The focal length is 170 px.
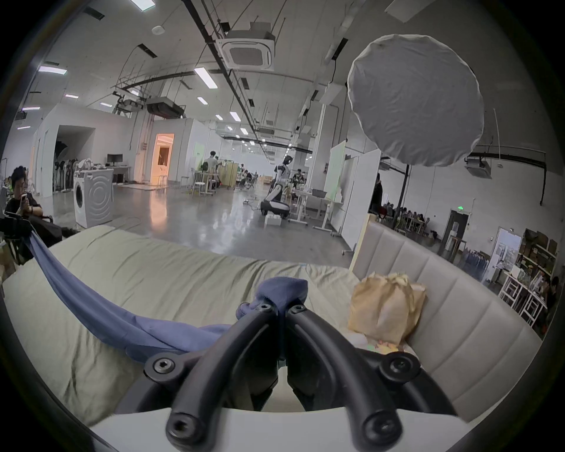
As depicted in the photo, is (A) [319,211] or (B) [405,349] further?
(A) [319,211]

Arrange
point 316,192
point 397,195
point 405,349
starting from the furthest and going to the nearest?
point 397,195 → point 316,192 → point 405,349

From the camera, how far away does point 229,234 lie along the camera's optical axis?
8.298ft

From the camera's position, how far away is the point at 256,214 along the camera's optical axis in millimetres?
3993

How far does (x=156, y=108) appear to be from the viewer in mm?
3974

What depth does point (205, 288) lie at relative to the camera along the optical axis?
0.621 m

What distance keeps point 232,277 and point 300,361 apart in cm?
73.2

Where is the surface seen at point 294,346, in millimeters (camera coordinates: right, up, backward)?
(6, -64, -75)

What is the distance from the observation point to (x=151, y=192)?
4.288 m

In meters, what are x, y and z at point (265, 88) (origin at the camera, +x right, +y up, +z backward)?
(-0.681, 5.364, -5.023)

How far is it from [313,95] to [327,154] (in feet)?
7.990

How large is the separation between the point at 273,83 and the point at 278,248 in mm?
6109

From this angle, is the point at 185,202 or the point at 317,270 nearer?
the point at 317,270

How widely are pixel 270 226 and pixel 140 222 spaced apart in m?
2.484

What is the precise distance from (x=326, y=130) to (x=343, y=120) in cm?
80.5

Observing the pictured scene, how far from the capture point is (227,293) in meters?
0.625

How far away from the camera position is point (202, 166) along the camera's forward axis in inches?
209.75

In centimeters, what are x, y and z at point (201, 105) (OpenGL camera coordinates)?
(-358.5, 529.1, -551.5)

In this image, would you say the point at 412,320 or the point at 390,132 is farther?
the point at 390,132

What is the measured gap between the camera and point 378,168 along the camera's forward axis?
83.62 inches

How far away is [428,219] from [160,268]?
9.348 m

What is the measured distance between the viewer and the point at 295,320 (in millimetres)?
77

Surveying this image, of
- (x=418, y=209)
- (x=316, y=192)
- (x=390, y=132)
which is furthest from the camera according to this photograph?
(x=418, y=209)
